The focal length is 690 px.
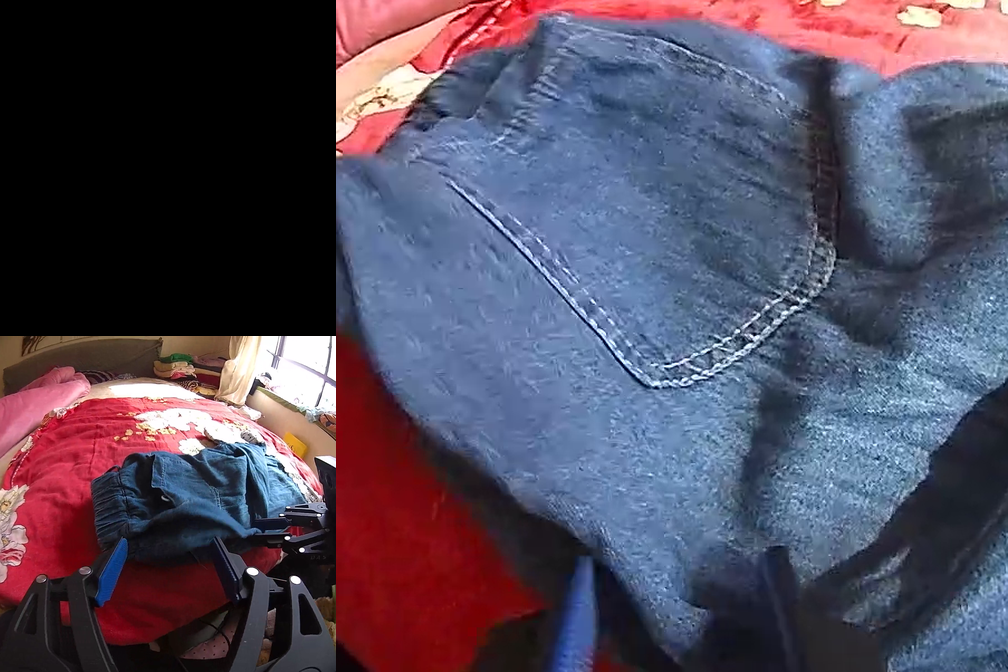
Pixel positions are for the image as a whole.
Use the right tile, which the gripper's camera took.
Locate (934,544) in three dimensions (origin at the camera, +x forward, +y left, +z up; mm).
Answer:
(113, -48, -37)

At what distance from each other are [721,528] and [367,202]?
119mm

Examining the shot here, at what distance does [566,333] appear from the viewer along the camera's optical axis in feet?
0.51

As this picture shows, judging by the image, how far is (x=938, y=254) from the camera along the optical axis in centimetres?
14.1

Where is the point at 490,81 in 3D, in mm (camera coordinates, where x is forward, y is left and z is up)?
(206, 58, 83)

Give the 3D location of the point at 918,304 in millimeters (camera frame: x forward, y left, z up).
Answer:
(135, -50, 7)

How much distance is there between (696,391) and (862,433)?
3.8cm

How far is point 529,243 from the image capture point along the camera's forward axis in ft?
0.55

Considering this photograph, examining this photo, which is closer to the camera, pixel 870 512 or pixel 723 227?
pixel 870 512

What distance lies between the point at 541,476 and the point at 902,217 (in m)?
0.10

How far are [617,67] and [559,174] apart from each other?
40 millimetres

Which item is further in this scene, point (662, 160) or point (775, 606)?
point (662, 160)

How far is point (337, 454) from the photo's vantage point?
0.680 ft

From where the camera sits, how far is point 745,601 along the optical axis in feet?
0.38

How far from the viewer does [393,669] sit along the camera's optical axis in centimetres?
17.9

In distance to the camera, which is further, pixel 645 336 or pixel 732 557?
pixel 645 336

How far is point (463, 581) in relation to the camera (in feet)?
0.55

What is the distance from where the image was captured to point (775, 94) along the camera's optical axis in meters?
0.19

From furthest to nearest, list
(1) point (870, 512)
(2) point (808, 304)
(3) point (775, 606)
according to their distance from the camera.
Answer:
(2) point (808, 304), (1) point (870, 512), (3) point (775, 606)

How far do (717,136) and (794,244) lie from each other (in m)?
0.04

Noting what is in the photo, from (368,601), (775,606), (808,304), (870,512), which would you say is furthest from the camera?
(368,601)

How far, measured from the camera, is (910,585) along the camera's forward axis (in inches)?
4.32
